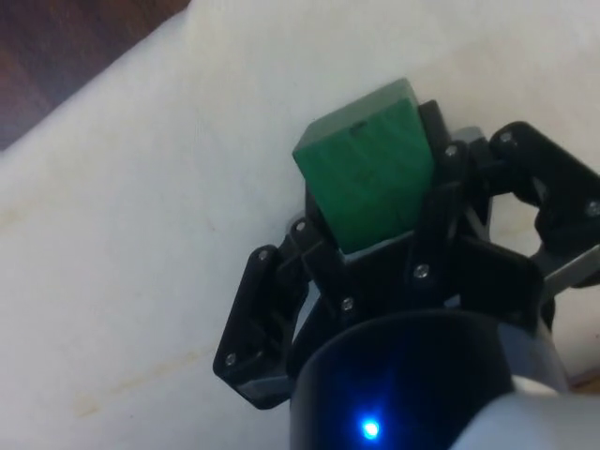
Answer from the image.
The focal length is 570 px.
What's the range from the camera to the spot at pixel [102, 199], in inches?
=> ~11.7 inches
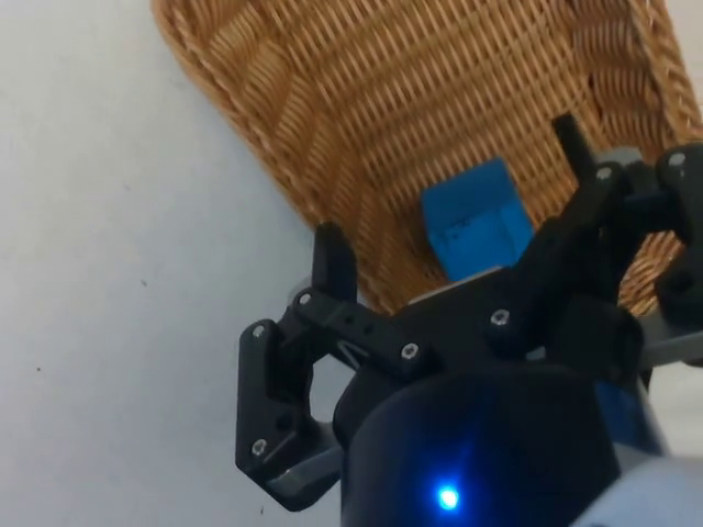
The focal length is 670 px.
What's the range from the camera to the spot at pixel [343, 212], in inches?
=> ~13.9 inches
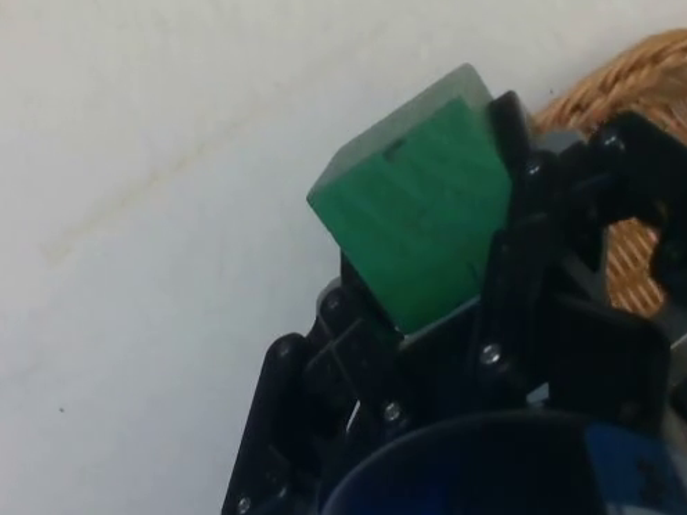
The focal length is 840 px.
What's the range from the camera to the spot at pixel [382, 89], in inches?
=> ~17.5 inches
